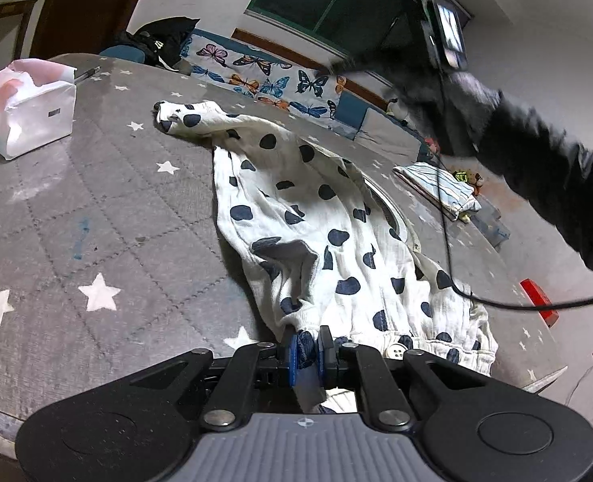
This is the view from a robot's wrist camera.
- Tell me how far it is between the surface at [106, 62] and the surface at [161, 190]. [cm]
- 49.6 centimetres.
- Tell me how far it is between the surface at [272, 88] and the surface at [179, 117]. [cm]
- 172.1 centimetres.
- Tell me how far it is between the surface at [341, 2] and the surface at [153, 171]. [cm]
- 293.5 centimetres.
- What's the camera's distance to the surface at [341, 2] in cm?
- 214.3 centimetres.
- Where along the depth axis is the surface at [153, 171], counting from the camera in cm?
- 25.7 centimetres.
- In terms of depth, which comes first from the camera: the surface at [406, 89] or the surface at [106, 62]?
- The surface at [406, 89].
